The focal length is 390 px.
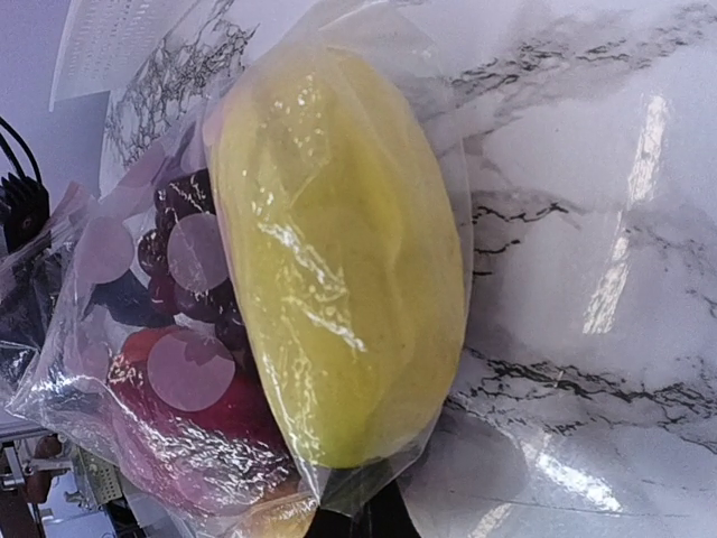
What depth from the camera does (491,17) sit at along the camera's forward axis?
0.102 m

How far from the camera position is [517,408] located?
107mm

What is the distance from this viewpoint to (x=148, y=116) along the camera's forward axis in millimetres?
345

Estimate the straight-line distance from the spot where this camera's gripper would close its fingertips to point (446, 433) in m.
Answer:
0.047

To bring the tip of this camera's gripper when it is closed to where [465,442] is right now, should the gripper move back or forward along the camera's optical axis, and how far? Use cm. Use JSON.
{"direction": "forward", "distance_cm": 2.7}

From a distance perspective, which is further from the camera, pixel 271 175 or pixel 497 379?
pixel 497 379

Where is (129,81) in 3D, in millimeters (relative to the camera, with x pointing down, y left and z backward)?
(-233, 277, -395)

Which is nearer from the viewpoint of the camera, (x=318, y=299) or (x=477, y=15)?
(x=318, y=299)

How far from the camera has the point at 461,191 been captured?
0.386ft

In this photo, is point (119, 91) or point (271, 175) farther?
point (119, 91)

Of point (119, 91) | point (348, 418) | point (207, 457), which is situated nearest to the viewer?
point (348, 418)

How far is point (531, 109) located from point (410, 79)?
4.7cm

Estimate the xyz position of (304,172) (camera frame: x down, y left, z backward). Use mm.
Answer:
(-18, 9, -72)

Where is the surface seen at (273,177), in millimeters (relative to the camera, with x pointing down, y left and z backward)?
(-17, 15, -74)

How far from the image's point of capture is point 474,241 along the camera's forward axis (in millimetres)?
115

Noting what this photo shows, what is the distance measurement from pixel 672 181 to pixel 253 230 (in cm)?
10.2

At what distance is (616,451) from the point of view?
8.4 cm

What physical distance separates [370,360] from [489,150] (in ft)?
0.253

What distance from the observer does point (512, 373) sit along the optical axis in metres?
0.108

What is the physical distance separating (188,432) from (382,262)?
0.080 meters

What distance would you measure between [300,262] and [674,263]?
92 millimetres

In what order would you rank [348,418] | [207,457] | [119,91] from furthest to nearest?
[119,91], [207,457], [348,418]

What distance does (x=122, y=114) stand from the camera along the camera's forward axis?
0.439 metres

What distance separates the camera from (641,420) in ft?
0.261

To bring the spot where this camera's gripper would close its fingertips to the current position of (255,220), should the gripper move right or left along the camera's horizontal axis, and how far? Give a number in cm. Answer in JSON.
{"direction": "left", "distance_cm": 2.0}

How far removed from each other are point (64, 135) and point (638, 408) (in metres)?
0.806

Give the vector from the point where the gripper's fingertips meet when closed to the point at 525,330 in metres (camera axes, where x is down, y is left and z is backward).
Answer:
(-0.033, -0.051, -0.012)
